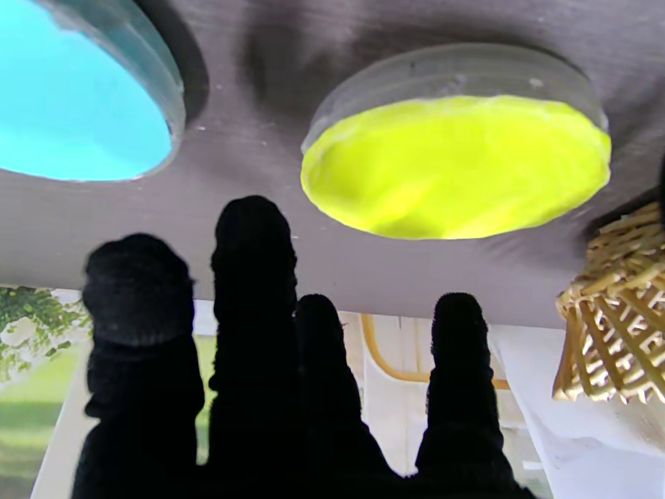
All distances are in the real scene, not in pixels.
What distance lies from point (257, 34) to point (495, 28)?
0.177 feet

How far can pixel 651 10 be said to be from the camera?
84 mm

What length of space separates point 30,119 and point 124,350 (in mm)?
67

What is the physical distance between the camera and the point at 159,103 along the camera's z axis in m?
0.10

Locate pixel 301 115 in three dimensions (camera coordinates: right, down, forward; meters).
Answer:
(-0.010, -0.041, 0.123)

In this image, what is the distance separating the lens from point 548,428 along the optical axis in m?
0.47

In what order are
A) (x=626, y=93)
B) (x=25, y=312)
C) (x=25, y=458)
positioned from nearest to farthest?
(x=626, y=93), (x=25, y=458), (x=25, y=312)

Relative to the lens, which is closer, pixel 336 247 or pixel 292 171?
pixel 292 171

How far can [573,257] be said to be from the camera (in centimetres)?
24.1

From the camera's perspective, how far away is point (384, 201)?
5.27 inches

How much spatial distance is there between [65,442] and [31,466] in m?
0.03

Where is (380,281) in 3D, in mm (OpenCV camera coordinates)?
(37, 25, 319)

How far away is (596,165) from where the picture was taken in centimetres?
10.9

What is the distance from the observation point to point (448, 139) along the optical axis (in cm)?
10.1

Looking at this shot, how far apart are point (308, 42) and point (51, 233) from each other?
0.23m

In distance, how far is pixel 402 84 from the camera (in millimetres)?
97

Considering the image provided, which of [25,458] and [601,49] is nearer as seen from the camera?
[601,49]

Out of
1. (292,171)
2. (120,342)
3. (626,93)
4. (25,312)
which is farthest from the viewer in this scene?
(25,312)

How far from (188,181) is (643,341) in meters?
0.18

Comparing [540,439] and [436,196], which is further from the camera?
[540,439]

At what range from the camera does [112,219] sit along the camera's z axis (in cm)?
21.3

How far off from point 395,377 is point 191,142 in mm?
386

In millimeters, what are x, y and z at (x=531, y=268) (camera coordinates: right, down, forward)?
(129, 12, 269)
